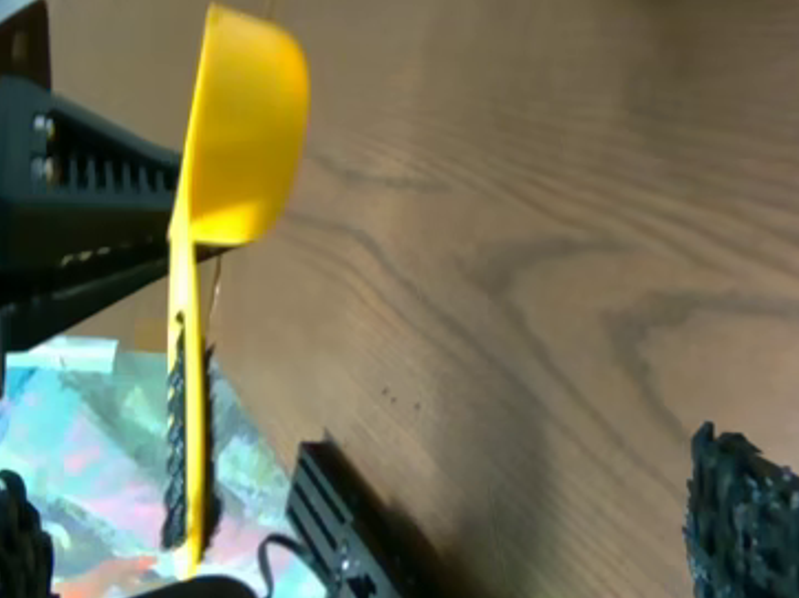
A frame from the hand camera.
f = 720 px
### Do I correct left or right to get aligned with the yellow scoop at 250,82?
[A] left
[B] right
[A] left

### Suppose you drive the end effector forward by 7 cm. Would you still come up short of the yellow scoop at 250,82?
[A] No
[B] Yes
[B] Yes

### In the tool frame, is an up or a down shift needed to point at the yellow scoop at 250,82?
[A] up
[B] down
[A] up

